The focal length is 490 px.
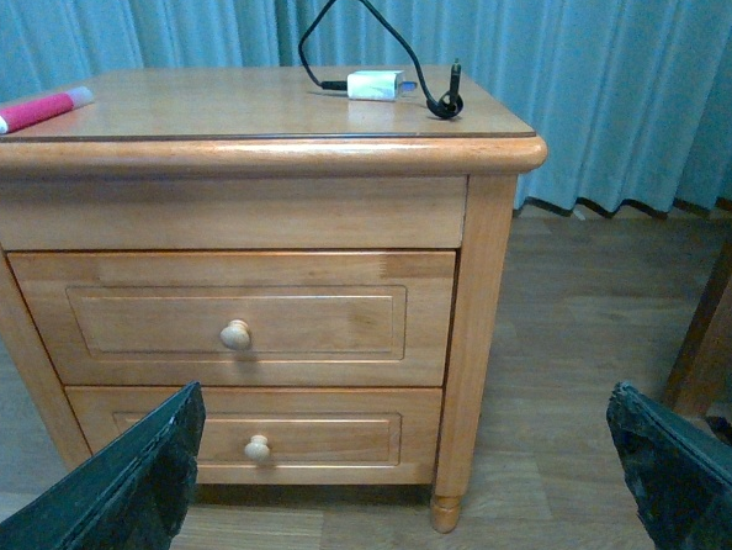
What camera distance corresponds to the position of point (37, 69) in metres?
1.329

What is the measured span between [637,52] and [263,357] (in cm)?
135.8

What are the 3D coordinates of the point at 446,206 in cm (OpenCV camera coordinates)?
(6.2, -5.3, 38.1)

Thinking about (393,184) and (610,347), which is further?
(610,347)

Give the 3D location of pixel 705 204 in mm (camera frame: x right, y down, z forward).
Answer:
(1038, -217, 1511)

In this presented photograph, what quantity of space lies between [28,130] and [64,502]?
403 mm

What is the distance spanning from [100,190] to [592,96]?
1.358 metres

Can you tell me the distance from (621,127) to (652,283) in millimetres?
508

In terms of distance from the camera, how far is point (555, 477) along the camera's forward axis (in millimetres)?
688

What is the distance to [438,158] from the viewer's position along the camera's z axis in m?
0.351

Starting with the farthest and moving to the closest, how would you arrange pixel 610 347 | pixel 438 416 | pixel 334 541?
pixel 610 347 > pixel 334 541 > pixel 438 416

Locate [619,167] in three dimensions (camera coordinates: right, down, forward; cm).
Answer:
(74.5, -31.7, 145.5)

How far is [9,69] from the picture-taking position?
1.335m

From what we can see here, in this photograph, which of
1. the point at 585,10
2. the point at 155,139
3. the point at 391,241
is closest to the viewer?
the point at 155,139

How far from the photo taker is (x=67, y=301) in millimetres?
423

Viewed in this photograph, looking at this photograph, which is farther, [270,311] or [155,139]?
[270,311]

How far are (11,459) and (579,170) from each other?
151.8cm

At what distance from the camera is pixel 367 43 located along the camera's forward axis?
1.339m

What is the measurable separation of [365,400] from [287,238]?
0.621ft

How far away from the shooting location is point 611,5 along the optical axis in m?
1.248

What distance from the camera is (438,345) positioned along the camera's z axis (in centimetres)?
45.2

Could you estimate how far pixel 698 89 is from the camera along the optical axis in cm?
131.7

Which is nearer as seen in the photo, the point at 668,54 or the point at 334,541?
the point at 334,541
